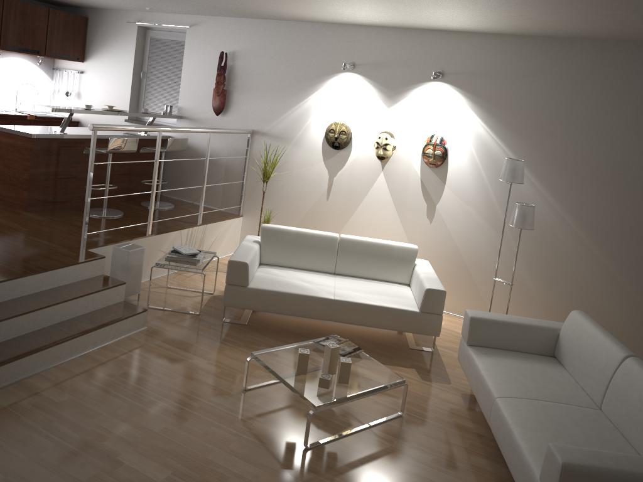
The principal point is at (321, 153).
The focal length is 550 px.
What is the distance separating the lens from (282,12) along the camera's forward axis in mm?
5731

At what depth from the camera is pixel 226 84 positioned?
6.70 meters

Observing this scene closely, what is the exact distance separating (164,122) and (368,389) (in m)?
5.03

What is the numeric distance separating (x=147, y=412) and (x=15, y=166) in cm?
341

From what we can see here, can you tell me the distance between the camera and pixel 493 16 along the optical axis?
4.48m

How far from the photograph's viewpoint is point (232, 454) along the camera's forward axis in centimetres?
294

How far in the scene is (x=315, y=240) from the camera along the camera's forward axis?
5.04 meters

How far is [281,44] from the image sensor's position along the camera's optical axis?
6.34 metres

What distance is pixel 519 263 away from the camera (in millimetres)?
5224

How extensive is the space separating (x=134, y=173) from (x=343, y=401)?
174 inches

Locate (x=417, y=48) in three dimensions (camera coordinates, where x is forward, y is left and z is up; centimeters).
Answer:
(563, -98, 108)

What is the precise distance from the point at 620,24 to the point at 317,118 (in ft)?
10.2

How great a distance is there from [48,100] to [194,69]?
2.71 meters

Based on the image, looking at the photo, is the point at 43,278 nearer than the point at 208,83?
Yes

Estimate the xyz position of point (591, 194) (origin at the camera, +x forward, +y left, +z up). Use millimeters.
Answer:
(4938, -2422, -370)

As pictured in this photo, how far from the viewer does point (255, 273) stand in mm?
4745

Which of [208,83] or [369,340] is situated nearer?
[369,340]

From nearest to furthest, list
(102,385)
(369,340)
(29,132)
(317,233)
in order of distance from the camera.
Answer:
1. (102,385)
2. (369,340)
3. (317,233)
4. (29,132)

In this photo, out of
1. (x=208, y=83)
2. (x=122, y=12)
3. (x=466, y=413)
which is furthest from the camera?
(x=122, y=12)

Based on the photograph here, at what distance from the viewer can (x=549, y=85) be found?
508 cm

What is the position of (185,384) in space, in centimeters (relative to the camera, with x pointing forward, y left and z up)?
(356, 88, -150)

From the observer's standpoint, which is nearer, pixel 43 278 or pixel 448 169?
pixel 43 278

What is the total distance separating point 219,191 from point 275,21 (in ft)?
7.11
